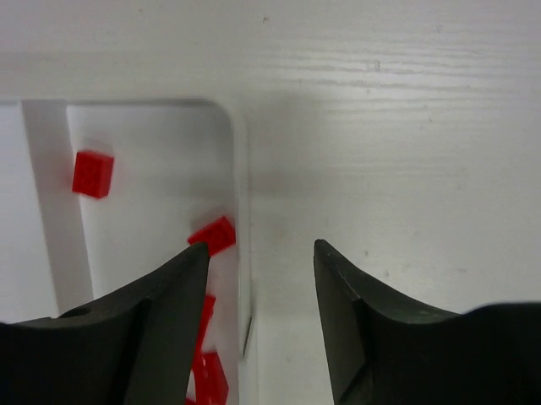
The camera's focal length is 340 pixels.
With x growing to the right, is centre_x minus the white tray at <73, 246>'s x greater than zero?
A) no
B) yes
B
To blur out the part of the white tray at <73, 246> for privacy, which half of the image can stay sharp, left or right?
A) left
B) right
B
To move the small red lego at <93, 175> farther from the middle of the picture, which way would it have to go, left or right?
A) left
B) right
A
